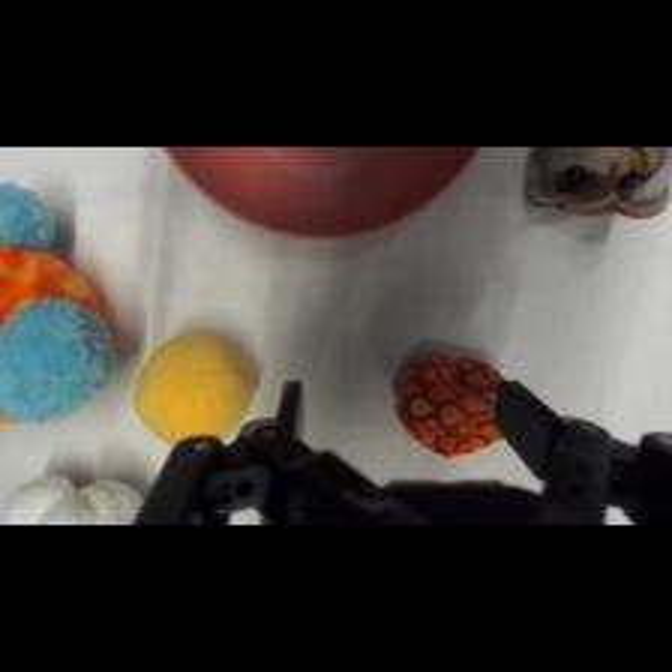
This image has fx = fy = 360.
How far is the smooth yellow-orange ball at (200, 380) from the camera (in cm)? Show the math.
Real span ≈ 6.3 cm
Opposite edges: (159, 437), (229, 343)
Apparent span = sqrt((229 - 159)^2 + (437 - 343)^2) = 117 px
Distance = focal length * real span / apparent span = 360 * 6.3 / 117 = 19.4 cm
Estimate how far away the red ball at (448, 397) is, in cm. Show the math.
Real span ≈ 5.9 cm
Opposite edges: (448, 358), (448, 457)
Apparent span = 457 - 358 = 99 px
Distance = focal length * real span / apparent span = 360 * 5.9 / 99 = 21.5 cm
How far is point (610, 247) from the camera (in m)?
0.239
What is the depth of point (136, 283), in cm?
23.9
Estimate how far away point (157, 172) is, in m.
0.227
